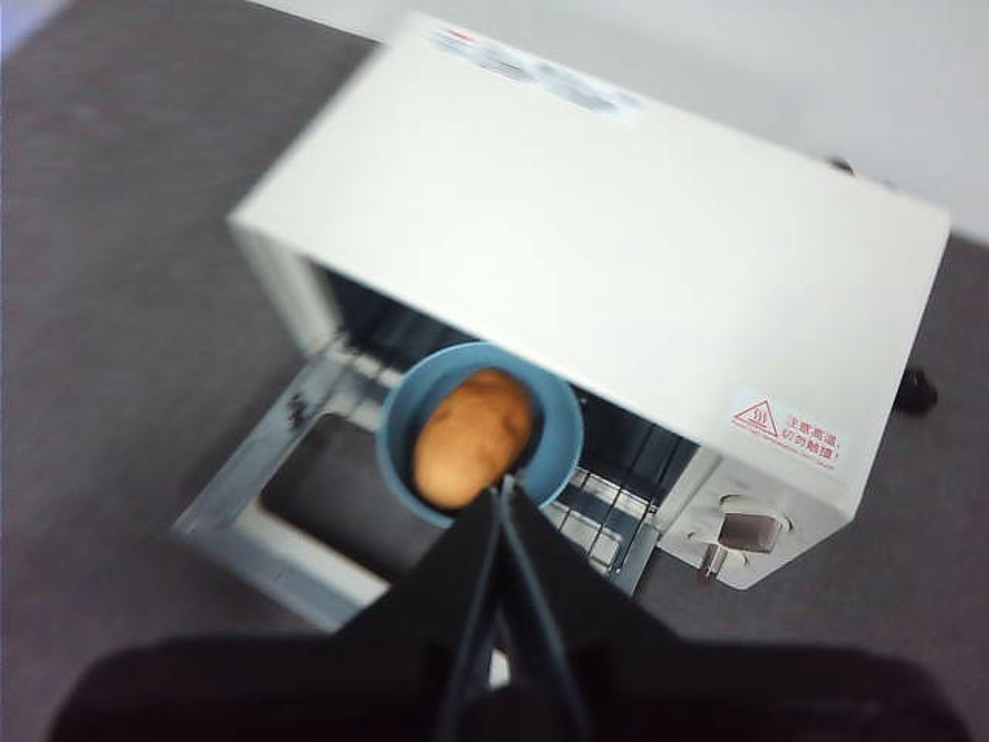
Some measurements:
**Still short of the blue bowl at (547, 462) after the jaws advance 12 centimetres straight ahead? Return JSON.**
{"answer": true}

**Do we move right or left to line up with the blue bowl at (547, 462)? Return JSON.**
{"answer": "right"}

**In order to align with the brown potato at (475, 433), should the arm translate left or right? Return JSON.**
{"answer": "left"}

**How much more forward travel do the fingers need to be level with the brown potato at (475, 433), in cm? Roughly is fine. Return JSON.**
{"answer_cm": 25}

